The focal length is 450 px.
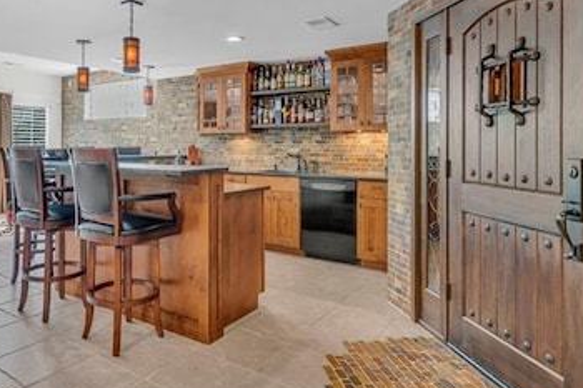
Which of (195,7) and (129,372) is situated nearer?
(129,372)

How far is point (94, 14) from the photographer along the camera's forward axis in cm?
359

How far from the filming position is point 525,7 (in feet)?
8.18

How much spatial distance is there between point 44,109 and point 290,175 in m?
5.72

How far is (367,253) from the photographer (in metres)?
5.28

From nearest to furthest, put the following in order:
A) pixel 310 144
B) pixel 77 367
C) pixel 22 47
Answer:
pixel 77 367, pixel 22 47, pixel 310 144

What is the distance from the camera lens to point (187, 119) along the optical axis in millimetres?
7114

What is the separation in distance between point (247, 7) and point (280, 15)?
0.41 meters

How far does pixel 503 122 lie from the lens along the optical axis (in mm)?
2687

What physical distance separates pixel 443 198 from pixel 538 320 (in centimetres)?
95

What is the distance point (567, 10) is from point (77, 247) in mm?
3724

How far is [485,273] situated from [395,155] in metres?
1.33

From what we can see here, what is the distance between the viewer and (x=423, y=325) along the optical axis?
3619 millimetres

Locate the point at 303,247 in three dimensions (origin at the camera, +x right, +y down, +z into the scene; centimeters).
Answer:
(10, 63, 569)

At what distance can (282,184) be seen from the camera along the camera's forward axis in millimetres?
5766

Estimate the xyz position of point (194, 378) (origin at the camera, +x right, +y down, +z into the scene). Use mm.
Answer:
(-572, 1038, 2589)

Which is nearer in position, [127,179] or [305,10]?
[127,179]

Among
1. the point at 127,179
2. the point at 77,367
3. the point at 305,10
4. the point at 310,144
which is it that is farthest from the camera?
the point at 310,144

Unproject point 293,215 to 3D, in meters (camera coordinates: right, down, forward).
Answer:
(-0.01, 0.25, 5.71)

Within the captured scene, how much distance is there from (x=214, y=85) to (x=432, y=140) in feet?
13.0

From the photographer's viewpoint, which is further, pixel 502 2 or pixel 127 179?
pixel 127 179

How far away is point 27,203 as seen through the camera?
10.6ft

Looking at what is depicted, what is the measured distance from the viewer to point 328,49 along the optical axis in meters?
5.42
